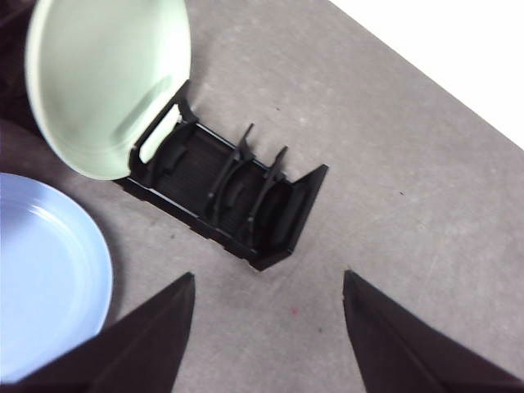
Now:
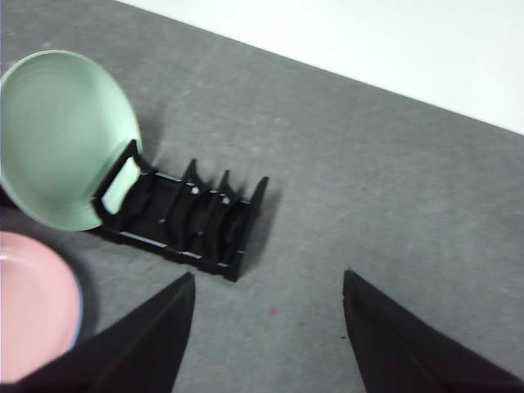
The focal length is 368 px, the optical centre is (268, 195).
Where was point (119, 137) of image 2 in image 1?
[164, 70]
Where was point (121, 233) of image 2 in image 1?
[149, 190]
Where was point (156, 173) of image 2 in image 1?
[196, 123]
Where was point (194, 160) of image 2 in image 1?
[250, 126]
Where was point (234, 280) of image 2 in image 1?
[260, 269]
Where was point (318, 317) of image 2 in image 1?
[337, 325]
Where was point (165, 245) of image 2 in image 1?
[197, 216]
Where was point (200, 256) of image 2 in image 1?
[230, 236]
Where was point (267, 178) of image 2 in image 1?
[325, 168]
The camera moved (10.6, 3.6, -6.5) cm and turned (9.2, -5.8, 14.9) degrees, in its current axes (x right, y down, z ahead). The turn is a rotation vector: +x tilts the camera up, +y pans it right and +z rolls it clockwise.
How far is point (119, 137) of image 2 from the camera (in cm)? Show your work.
Match in image 1: (164, 70)
Lens distortion: small
With the camera's turn undone = (164, 70) rotated by (-9.2, 5.8, -14.9) degrees = (186, 159)
Shift in x = 186 - 119 = 67 px
Pixels from centre = 186 - 268 = -82 px
Depth = (focal length * move right - pixels from centre * move ahead) / shift = (368 * 10.6 - (-82) * (-6.5)) / 67 = (3900.8 - 533) / 67 = 3367.8 / 67 = 50.3 cm
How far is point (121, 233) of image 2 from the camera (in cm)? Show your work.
Match in image 1: (149, 190)
Lens distortion: small
With the camera's turn undone = (149, 190) rotated by (-9.2, 5.8, -14.9) degrees = (197, 274)
Shift in x = 197 - 121 = 76 px
Pixels from centre = 197 - 268 = -71 px
Depth = (focal length * move right - pixels from centre * move ahead) / shift = (368 * 10.6 - (-71) * (-6.5)) / 76 = (3900.8 - 461.5) / 76 = 3439.3 / 76 = 45.3 cm
